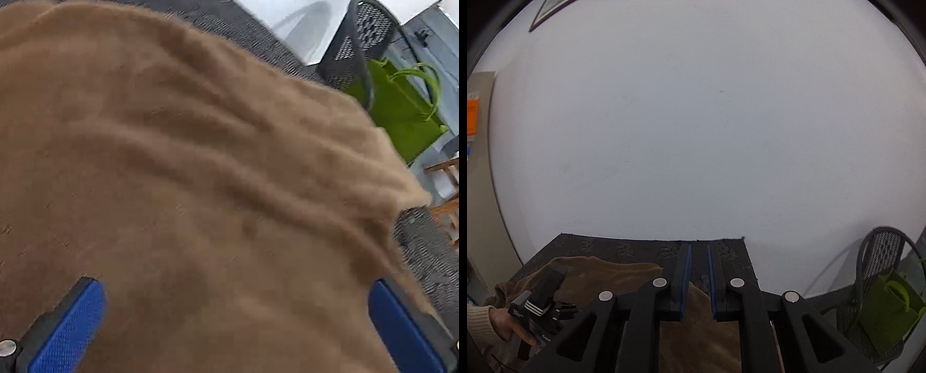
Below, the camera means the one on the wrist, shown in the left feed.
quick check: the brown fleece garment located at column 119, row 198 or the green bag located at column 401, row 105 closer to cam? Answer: Closer: the brown fleece garment
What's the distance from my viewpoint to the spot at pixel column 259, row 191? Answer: Approximately 0.196 m.
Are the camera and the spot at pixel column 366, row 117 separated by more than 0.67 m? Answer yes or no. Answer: No
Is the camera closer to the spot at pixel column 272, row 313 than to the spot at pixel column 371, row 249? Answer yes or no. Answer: Yes
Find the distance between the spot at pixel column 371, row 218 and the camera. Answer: 0.224 m.
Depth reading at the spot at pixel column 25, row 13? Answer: I'd estimate 0.166 m.
